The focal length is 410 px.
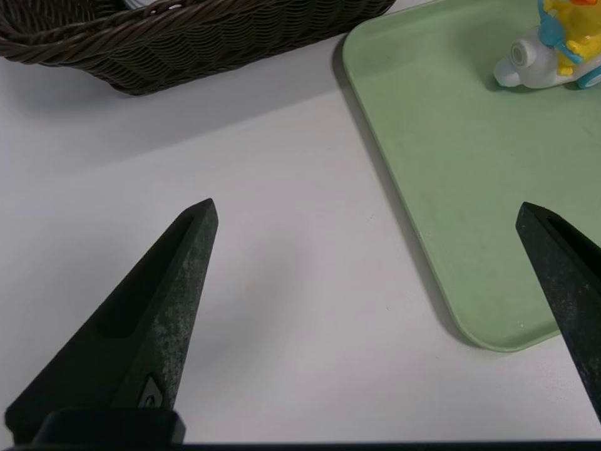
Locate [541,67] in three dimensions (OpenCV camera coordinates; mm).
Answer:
(170, -111, 269)

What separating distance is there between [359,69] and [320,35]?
0.041 m

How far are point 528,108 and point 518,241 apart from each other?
10.9 cm

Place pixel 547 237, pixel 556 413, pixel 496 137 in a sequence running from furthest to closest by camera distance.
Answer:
pixel 496 137, pixel 556 413, pixel 547 237

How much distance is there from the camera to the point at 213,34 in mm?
268

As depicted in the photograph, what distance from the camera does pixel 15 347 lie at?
283 mm

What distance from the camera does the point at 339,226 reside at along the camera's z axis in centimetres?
28.8

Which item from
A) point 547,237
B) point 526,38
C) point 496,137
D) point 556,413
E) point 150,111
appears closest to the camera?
point 547,237

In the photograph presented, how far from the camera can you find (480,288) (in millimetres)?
266

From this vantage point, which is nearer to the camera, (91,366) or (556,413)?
(91,366)

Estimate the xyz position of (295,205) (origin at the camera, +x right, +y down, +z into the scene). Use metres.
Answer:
(-0.003, -0.015, 0.295)

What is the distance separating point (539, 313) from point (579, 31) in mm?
187

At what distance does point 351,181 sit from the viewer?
0.973 ft

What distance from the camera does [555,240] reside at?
97 millimetres

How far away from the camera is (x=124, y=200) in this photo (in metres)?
0.307

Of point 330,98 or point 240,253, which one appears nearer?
point 240,253

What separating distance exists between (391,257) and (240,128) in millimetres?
150

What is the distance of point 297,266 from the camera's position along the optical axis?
28.2 cm

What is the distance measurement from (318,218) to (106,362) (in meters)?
0.226

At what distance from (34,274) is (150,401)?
0.270 metres

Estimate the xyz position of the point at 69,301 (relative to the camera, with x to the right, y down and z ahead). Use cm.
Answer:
(-15.7, 5.2, 28.9)

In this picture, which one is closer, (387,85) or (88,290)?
(88,290)

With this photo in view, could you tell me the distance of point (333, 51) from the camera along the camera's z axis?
32.9 centimetres
